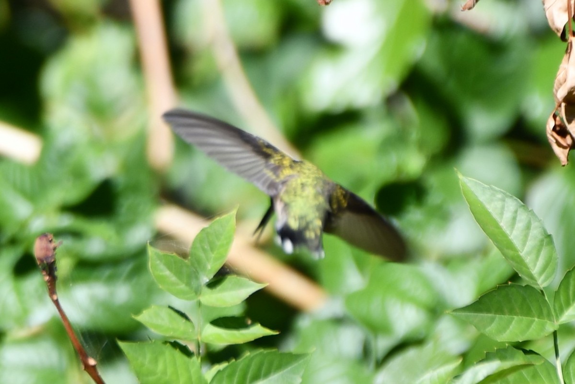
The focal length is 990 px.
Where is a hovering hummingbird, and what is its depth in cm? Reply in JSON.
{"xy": [290, 190], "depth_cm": 34.7}
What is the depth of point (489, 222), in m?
0.259
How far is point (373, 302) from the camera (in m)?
0.359
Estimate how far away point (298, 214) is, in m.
0.341
